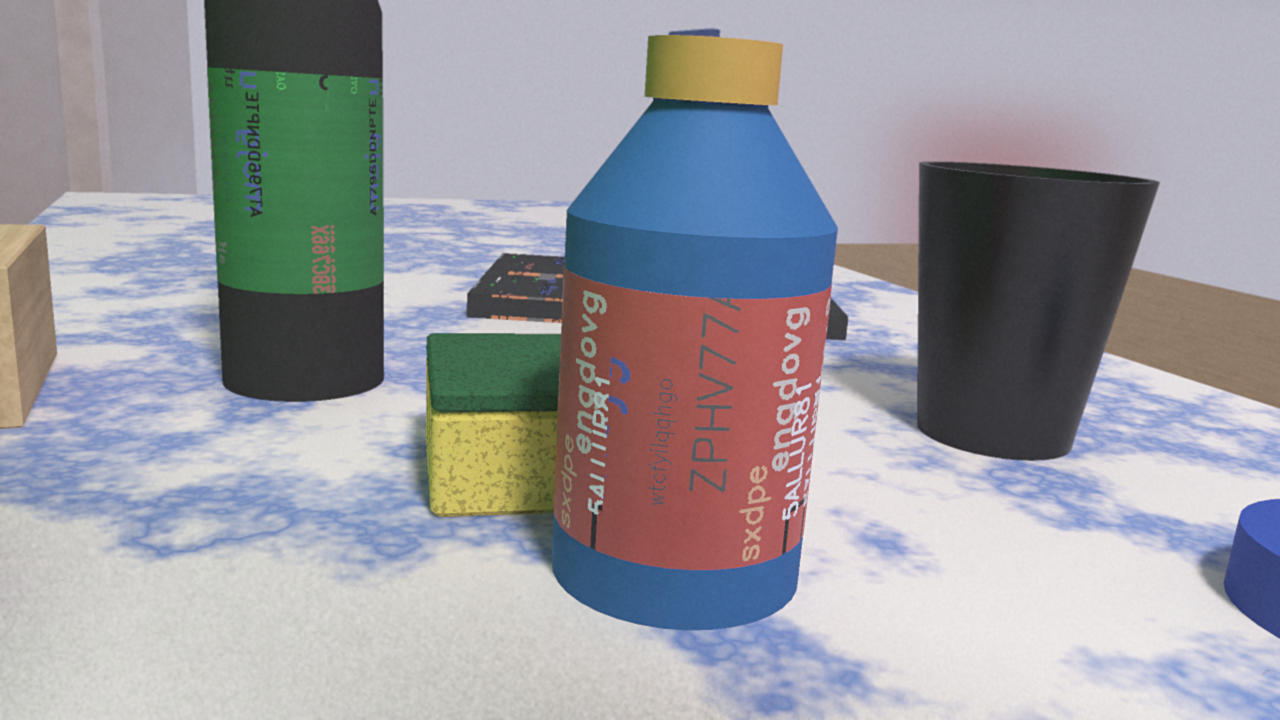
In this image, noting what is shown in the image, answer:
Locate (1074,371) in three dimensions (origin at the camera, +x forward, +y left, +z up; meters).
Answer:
(0.340, -0.148, -0.004)

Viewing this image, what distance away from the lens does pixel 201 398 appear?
1.180 feet

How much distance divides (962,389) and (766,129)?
16.9cm

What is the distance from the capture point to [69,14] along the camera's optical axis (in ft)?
7.65

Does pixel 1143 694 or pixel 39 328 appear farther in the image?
pixel 39 328

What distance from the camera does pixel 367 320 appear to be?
1.222ft

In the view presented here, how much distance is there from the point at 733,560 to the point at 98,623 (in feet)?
0.45

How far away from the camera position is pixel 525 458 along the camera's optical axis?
274mm

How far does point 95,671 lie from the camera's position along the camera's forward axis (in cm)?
19.6

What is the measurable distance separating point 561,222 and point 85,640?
0.71m

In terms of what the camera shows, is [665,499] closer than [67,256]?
Yes

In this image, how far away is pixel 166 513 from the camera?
26.6cm

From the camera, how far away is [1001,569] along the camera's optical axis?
265mm

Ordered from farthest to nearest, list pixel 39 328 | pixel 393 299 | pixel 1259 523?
pixel 393 299 → pixel 39 328 → pixel 1259 523

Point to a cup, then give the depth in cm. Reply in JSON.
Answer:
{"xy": [1018, 299], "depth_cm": 32.9}

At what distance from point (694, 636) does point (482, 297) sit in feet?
1.02

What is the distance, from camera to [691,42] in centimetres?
20.9

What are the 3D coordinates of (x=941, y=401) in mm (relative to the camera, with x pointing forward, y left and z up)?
(358, -108, -15)
